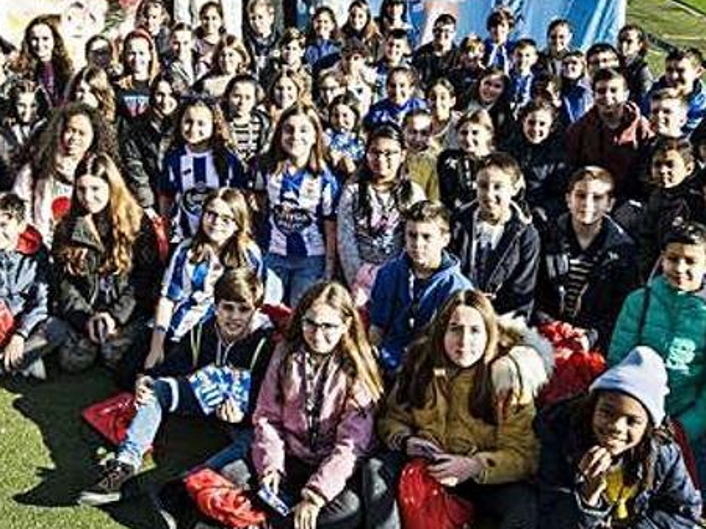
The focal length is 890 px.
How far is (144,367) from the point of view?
4.61 meters

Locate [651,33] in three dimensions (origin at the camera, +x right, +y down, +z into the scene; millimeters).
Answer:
(5253, -4081, 15949)

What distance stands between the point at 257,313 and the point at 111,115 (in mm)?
2685

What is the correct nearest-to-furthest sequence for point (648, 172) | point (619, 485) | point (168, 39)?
point (619, 485)
point (648, 172)
point (168, 39)

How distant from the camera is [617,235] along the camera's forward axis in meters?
4.60

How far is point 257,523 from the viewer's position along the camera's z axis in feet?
11.8

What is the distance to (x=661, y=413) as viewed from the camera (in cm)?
316

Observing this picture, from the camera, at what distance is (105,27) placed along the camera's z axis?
9327mm

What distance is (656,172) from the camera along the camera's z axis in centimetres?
501

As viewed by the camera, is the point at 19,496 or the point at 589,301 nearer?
the point at 19,496

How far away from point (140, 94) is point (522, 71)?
3107 mm

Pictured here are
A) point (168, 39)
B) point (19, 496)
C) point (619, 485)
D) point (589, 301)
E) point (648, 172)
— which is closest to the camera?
point (619, 485)

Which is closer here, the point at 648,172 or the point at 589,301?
the point at 589,301

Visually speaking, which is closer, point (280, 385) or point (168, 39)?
point (280, 385)

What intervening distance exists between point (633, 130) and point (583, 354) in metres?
2.33

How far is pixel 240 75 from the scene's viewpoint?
608 centimetres

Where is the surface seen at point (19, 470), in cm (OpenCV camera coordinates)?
(-154, 95, 401)

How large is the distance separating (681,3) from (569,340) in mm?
17857

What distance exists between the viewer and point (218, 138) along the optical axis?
18.4ft

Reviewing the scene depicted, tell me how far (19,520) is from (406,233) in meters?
2.15

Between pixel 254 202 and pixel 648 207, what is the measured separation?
2268mm

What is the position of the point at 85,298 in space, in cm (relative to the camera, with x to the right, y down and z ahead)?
(-152, 19, 496)

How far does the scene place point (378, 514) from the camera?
136 inches
